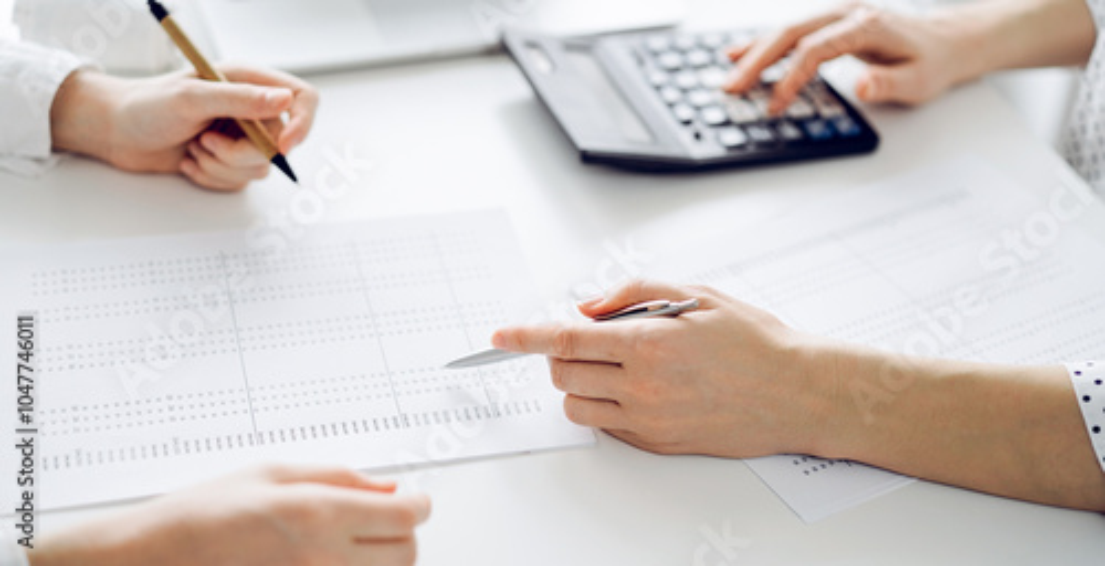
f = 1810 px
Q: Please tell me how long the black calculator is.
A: 200 mm
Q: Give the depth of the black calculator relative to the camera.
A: 1003 mm
